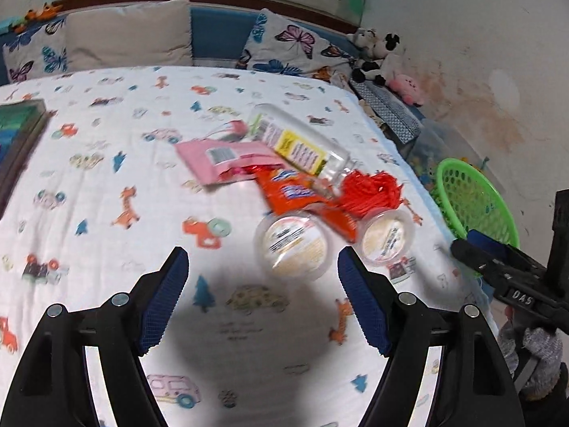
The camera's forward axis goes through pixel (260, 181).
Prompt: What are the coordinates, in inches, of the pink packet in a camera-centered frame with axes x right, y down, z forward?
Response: (-1.9, -1.0, 9.8)

